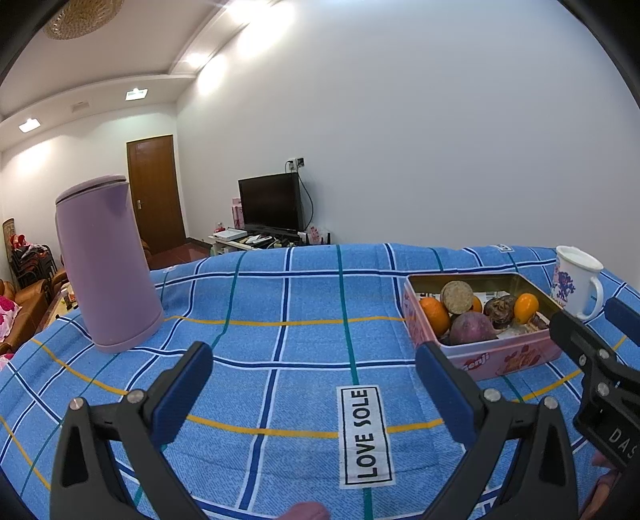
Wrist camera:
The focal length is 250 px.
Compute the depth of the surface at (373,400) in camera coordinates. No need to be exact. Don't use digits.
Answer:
Nineteen centimetres.
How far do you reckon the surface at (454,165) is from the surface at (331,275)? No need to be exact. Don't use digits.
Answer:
One hundred fourteen centimetres.
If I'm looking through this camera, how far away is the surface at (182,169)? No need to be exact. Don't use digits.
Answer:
Three hundred forty-eight centimetres.
